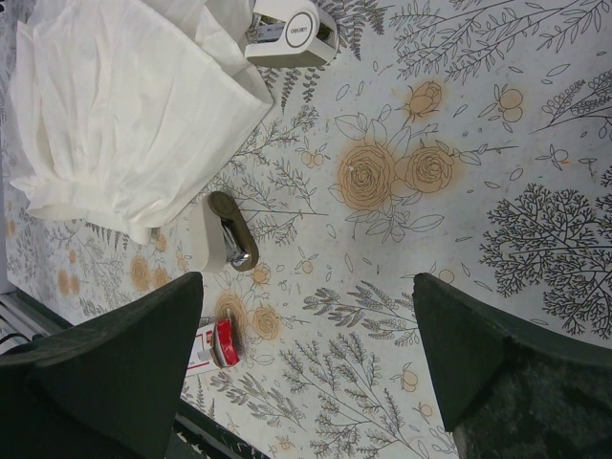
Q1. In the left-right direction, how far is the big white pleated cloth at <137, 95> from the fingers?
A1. left 5.7 in

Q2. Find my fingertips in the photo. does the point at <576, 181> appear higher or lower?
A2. higher

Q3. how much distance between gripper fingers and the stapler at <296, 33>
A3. around 6.3 in

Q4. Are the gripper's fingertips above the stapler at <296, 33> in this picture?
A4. no

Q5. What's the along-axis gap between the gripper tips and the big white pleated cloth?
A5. around 8.1 in

